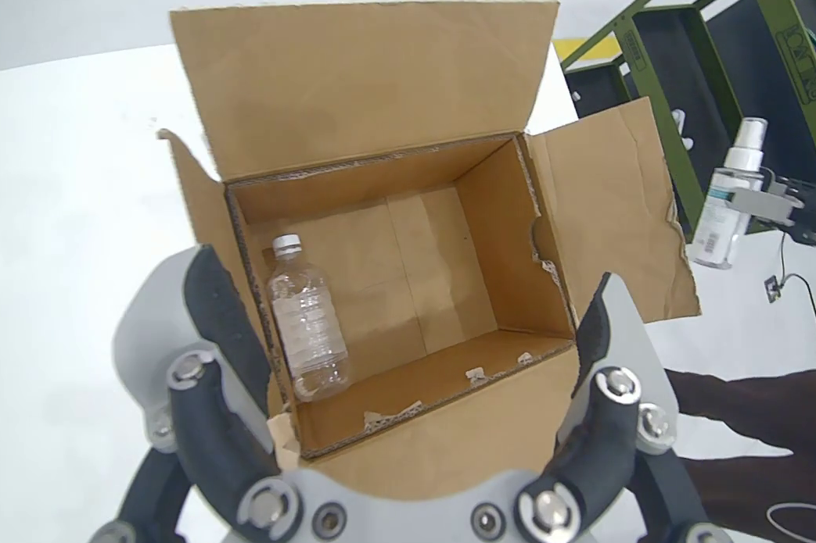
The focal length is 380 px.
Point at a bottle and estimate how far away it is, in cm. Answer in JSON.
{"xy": [313, 341], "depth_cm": 41.1}
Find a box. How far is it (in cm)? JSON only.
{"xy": [368, 130], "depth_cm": 32.2}
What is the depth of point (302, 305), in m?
0.412
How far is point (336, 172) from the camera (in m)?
0.338
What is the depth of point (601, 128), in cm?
37.8
